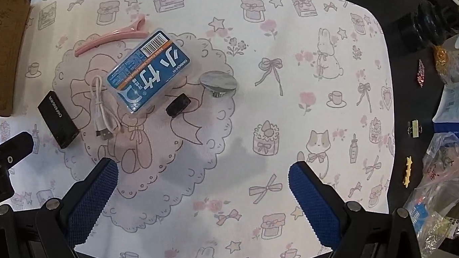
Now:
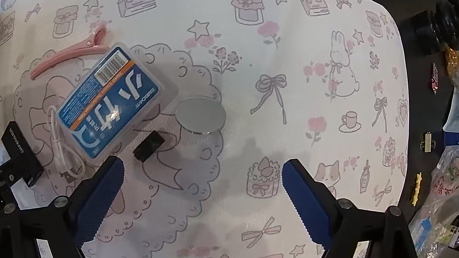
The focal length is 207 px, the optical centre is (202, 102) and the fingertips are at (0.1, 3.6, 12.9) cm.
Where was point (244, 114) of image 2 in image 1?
[250, 86]
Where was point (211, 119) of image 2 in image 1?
[229, 84]
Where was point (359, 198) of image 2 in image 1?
[350, 168]
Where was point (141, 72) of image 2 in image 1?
[177, 48]
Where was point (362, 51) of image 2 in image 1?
[346, 44]
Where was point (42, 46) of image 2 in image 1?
[86, 31]
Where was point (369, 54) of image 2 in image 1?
[352, 48]
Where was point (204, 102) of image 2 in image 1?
[222, 74]
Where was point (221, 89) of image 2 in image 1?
[233, 67]
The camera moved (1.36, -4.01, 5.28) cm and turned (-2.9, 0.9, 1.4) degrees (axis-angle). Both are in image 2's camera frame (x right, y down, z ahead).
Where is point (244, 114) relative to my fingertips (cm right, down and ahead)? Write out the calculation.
In image 1: (250, 86)
Lens distortion: small
Without the rotation = (250, 86) rotated by (2.9, -0.9, -1.4) degrees = (246, 74)
Disparity in y = 74 − 114 = -40 px
Pixels from centre = 74 − 102 = -28 px
Depth = (focal length × move down − pixels from centre × move ahead) / disparity = (207 × (-4.01) − (-28) × 5.28) / (-40) = (-830.07 − (-147.84)) / (-40) = -682.23 / (-40) = 17.1 cm
Right of the camera = (x − centre x) × depth / focal length = (244 − 202) × 17.1 / 207 = 3.5 cm
Down from the camera = (y − centre y) × depth / focal length = (114 − 102) × 17.1 / 207 = 1.0 cm
Offset = (right, down, depth) − fingertips = (3.5, 1.0, 17.1) − (0.1, 3.6, 12.9) = (3.4, -2.6, 4.2) cm
Between the fingers? no
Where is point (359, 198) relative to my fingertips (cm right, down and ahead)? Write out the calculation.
In image 1: (350, 168)
Lens distortion: too large to triangulate
Estimated depth ≈ 17.1 cm
Right of the camera ≈ 18.5 cm
Down from the camera ≈ 11.2 cm
Offset = (right, down, depth) − fingertips = (18.5, 11.2, 17.1) − (0.1, 3.6, 12.9) = (18.4, 7.6, 4.2) cm
Between the fingers? no
